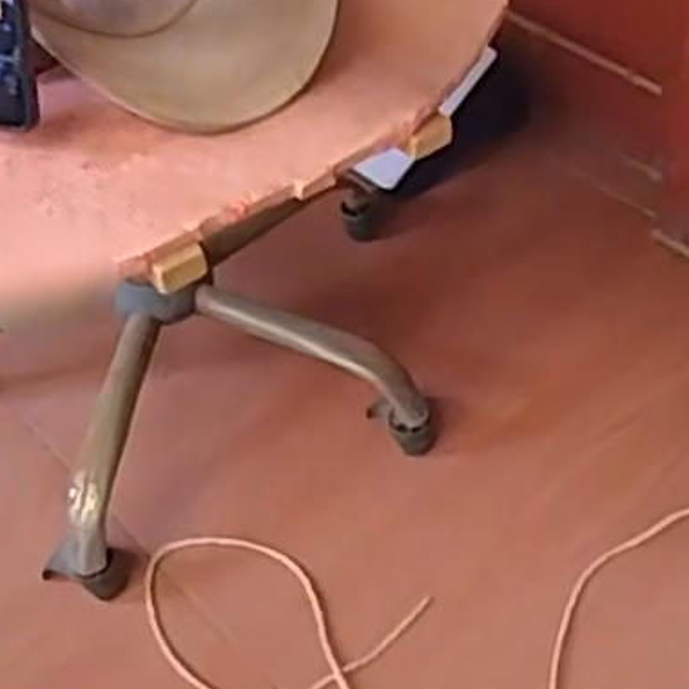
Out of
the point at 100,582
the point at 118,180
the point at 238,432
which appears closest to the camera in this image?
the point at 118,180

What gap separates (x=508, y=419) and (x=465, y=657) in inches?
8.75

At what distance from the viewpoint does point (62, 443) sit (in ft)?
3.202

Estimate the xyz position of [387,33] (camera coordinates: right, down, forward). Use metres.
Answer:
(0.025, -0.178, 0.651)

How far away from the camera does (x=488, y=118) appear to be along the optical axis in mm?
1183

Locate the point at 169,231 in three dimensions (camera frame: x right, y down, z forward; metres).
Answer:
(-0.090, -0.058, 0.581)

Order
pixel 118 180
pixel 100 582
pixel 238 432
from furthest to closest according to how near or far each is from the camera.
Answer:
pixel 238 432 > pixel 100 582 > pixel 118 180

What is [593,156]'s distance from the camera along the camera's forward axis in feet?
3.829

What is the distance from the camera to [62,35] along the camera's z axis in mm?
634

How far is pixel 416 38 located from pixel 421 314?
1.350 feet

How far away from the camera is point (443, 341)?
40.03 inches

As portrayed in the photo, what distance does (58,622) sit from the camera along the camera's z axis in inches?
34.33

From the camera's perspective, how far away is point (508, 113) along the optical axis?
1.188m

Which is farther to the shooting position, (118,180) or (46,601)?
(46,601)

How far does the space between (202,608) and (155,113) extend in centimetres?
42.0

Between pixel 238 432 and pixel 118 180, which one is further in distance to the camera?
pixel 238 432

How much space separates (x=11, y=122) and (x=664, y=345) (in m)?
0.622

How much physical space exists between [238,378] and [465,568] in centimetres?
28.8

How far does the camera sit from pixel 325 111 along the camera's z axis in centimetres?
62.7

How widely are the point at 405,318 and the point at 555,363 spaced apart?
0.143m

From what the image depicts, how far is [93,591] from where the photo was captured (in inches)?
34.26

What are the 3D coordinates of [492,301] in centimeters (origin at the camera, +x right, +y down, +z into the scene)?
(13.9, -3.9, 105.4)

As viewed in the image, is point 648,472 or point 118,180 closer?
point 118,180
